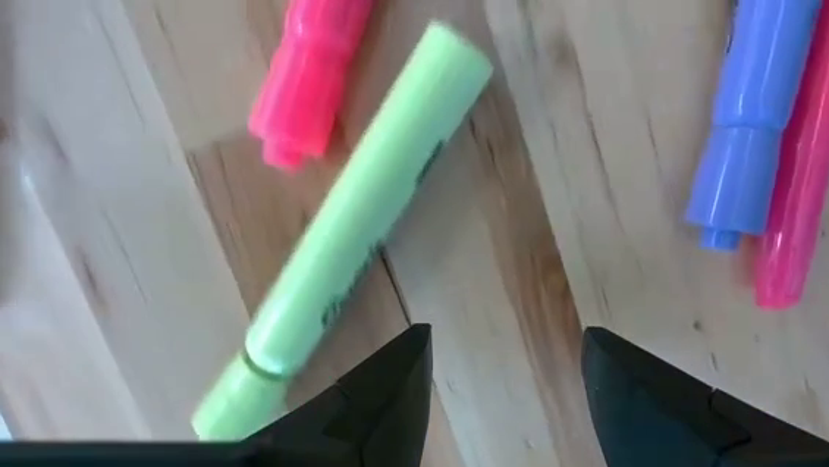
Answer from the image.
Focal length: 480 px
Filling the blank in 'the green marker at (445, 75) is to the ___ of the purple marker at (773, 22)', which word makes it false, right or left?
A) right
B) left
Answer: A) right
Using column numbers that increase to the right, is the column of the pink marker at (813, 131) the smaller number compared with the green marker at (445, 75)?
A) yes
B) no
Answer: B) no
